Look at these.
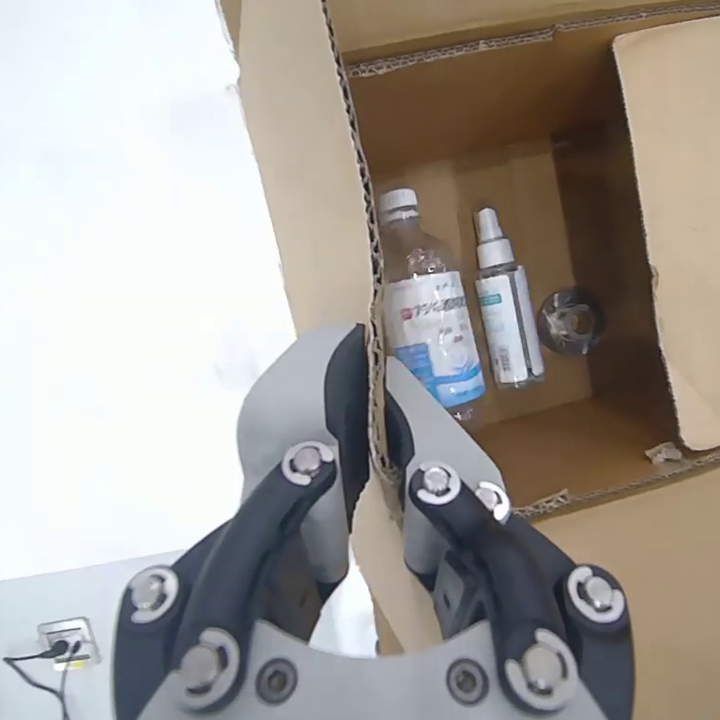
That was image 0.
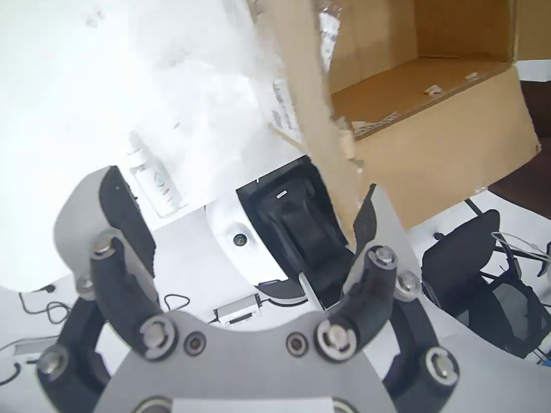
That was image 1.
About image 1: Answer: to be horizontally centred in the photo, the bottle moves right.
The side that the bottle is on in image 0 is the right.
